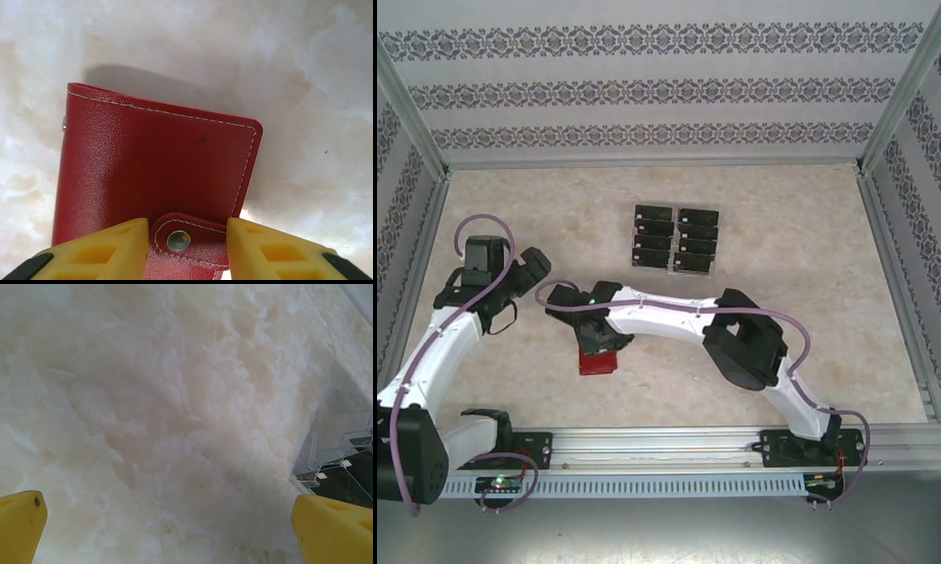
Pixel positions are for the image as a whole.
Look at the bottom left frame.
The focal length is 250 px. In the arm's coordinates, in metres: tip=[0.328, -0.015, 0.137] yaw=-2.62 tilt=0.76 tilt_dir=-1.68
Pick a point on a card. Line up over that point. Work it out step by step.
Card: pixel (356, 483)
Where the gripper would land: (94, 474)
Error right in the picture: about 0.284 m
Error up in the picture: about -0.018 m
Picture right, in the arm's axes = (cos(yaw), sin(yaw)) = (cos(-2.62), sin(-2.62)) = (-0.867, -0.498)
Picture up, in the arm's axes = (-sin(yaw), cos(yaw)) = (0.498, -0.867)
Move = error right * picture right + error up * picture up = 0.284 * (-0.867, -0.498) + (-0.018) * (0.498, -0.867) = (-0.255, -0.126) m
Target = tip + move = (0.328, -0.015) + (-0.255, -0.126) = (0.073, -0.141) m
Length of the move = sqrt((-0.255)^2 + (-0.126)^2) = 0.284 m
Already lined up (within 0.02 m)? 0.284 >= 0.02, so no
